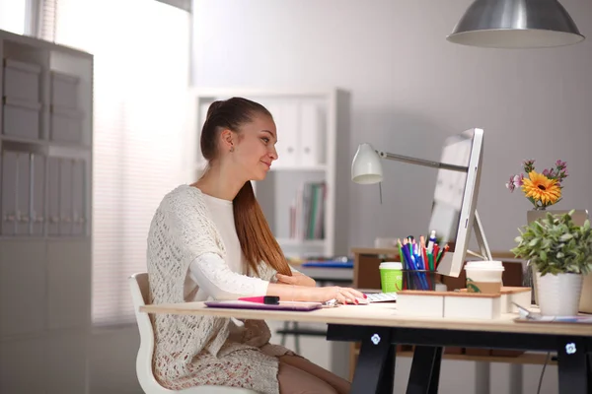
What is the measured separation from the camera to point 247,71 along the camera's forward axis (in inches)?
227

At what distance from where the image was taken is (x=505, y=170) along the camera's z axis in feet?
17.2

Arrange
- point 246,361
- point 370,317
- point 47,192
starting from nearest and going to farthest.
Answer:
point 370,317, point 246,361, point 47,192

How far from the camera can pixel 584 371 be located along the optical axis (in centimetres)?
176

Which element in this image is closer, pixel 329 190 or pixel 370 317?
pixel 370 317

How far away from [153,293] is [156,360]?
175mm

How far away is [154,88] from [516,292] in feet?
10.6

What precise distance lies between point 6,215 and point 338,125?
2381mm

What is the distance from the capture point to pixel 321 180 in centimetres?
538

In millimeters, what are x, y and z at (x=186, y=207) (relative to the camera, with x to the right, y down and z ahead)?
(-279, 27, 2299)

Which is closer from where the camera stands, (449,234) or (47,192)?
(449,234)

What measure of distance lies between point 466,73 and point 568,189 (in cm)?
91

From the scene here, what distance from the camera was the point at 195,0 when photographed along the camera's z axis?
231 inches

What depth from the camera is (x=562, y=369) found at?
178 cm

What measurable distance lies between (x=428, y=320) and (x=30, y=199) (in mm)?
2429

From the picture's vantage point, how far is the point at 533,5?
9.92ft

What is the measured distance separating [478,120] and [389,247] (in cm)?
112

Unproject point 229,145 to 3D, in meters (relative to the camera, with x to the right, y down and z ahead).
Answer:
(-0.19, -0.15, 2.52)

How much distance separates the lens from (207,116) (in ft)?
8.60

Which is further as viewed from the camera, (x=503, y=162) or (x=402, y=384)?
(x=503, y=162)

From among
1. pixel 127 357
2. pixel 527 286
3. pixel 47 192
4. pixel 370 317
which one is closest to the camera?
pixel 370 317

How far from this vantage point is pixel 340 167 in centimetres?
539

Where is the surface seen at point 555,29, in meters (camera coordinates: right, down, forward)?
(0.87, -0.57, 3.02)
